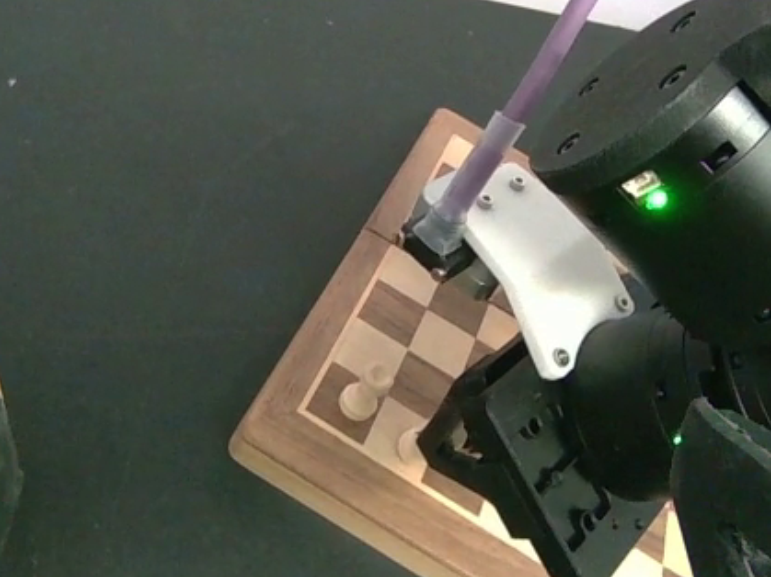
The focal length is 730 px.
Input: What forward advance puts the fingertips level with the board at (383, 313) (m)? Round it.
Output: 0.24 m
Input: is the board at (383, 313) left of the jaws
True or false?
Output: False
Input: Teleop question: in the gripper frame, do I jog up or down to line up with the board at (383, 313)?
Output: Down
